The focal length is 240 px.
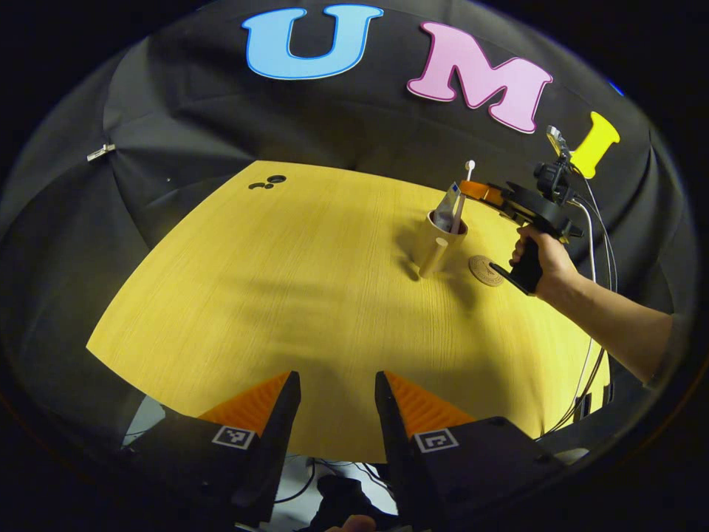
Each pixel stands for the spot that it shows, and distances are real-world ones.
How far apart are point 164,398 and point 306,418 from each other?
19.8cm

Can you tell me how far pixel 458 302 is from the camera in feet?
1.28

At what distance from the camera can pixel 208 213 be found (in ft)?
1.49

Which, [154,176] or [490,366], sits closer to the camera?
[490,366]

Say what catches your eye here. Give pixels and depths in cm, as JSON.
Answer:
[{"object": "tan cup", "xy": [436, 242], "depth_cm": 34.1}, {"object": "round brown coaster", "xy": [483, 269], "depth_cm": 46.2}, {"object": "white toothbrush", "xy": [461, 202], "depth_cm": 35.0}, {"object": "yellow wooden desktop", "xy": [285, 295], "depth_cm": 34.4}]

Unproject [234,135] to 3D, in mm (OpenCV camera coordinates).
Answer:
(-352, -450, 542)

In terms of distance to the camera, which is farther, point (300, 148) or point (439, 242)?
point (300, 148)

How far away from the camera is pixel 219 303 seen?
312 mm

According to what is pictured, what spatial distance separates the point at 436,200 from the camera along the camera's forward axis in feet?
2.10

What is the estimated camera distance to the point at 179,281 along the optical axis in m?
0.32

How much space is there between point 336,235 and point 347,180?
271mm

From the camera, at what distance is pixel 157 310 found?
27.3cm

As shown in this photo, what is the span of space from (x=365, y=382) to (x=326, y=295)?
0.517 ft

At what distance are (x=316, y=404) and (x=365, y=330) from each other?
0.14 meters

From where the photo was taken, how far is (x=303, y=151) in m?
0.62

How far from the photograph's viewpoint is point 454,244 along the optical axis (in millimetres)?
377

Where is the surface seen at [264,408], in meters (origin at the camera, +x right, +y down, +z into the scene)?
(-0.043, 0.079, 0.090)

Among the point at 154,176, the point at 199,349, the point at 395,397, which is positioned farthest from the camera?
the point at 154,176
